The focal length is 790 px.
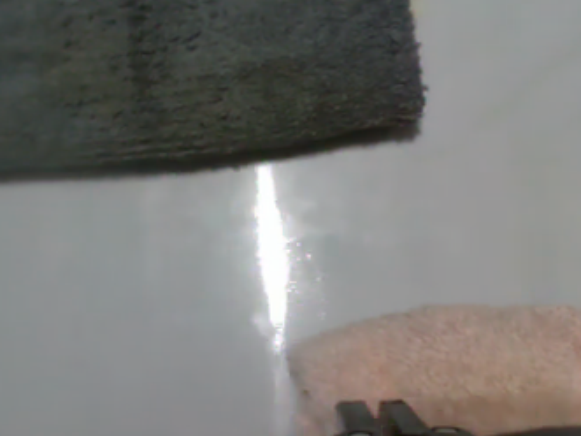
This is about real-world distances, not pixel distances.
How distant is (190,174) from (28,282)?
80mm

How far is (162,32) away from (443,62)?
0.117m

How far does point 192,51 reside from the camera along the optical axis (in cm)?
29.3

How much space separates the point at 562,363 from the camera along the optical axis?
0.895ft

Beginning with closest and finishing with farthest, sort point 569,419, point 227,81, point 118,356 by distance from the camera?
point 569,419 < point 227,81 < point 118,356

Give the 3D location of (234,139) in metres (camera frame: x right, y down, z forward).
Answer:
(-0.021, -0.030, 0.301)

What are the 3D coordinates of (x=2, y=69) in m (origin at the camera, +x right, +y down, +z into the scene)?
(-0.106, -0.055, 0.289)

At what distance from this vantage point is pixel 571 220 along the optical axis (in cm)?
32.3

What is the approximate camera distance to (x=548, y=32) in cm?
33.5

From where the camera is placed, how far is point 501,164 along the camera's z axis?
32.7 centimetres

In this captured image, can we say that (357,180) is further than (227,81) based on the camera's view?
Yes

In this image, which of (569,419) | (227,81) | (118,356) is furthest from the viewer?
(118,356)

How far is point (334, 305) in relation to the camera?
318mm

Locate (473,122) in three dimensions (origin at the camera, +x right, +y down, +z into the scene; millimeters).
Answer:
(74, -39, 330)

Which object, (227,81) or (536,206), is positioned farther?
(536,206)

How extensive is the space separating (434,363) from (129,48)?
0.154 m

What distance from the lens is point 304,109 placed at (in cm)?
29.6

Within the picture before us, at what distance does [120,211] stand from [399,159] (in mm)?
117

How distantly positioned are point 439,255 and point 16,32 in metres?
0.183

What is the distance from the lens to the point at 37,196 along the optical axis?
1.068ft

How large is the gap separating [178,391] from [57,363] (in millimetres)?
51

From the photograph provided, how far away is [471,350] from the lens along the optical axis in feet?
0.891

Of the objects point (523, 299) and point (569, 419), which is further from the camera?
point (523, 299)
